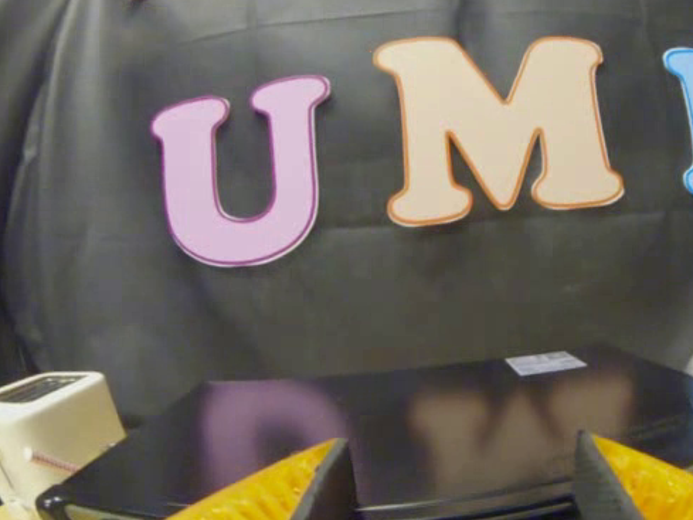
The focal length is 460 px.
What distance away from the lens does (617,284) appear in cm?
58.6

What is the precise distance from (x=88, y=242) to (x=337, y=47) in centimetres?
53.3

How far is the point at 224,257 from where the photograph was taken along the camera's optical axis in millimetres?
658

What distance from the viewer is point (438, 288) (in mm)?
614

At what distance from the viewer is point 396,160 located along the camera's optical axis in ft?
2.031

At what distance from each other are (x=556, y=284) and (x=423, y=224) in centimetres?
21.0

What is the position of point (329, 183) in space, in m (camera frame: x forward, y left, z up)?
(0.632, 0.026, 0.119)

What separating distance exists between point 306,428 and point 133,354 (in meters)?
0.588

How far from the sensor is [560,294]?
1.954 ft

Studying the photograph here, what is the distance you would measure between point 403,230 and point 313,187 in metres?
0.141

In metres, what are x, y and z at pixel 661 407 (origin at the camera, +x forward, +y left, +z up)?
(0.165, -0.139, -0.080)

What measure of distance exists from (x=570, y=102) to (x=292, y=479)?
2.165 feet

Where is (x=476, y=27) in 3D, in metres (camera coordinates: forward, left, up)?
(0.605, -0.174, 0.410)

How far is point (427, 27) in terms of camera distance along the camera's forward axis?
61.2cm

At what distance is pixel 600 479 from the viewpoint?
99 mm

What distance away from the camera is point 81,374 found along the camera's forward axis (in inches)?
20.08

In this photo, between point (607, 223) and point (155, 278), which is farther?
point (155, 278)

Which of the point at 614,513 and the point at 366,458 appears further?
the point at 366,458

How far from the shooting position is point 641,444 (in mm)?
138

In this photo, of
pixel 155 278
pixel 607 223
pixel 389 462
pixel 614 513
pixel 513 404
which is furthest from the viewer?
pixel 155 278

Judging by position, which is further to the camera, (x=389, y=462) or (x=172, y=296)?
(x=172, y=296)

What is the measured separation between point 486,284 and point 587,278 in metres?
0.149

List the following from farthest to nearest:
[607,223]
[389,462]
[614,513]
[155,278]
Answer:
1. [155,278]
2. [607,223]
3. [389,462]
4. [614,513]
